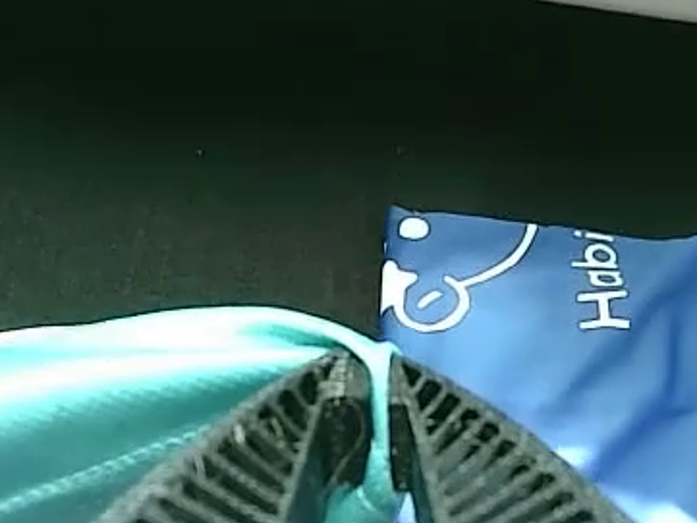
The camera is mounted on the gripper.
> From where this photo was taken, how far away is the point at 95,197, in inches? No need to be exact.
~15 inches
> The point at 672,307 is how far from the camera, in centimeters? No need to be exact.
~37 centimeters
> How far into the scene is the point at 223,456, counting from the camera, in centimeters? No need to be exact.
~11 centimeters
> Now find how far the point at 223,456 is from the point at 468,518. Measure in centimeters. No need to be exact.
~3 centimeters
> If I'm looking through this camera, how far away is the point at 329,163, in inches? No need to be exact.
~16 inches
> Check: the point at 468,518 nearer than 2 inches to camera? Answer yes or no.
no
